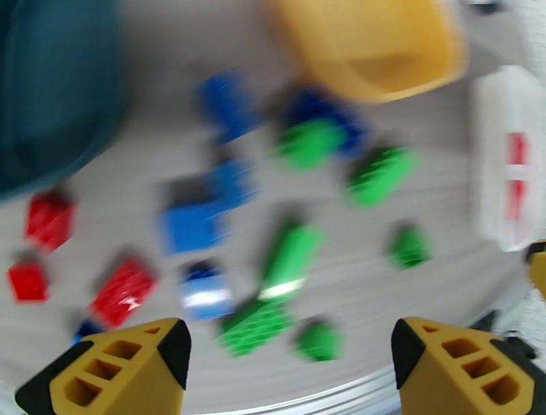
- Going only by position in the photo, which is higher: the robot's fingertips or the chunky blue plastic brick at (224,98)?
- In the photo, the chunky blue plastic brick at (224,98) appears higher than the robot's fingertips.
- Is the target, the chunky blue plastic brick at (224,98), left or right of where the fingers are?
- Left, that's it.
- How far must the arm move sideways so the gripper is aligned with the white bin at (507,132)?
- 26.0 cm right, approximately.
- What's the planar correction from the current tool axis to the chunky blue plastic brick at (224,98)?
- Move 4.0 cm left and 6.3 cm up.
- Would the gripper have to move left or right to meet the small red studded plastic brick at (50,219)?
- Left, judging by the image.
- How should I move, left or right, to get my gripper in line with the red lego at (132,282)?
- Left, judging by the image.
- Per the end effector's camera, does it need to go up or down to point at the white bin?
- Needs to go up.
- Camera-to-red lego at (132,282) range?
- Approximately 19.4 cm.
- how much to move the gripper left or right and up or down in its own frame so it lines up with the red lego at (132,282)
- Move the gripper 11.8 cm left and 5.9 cm down.
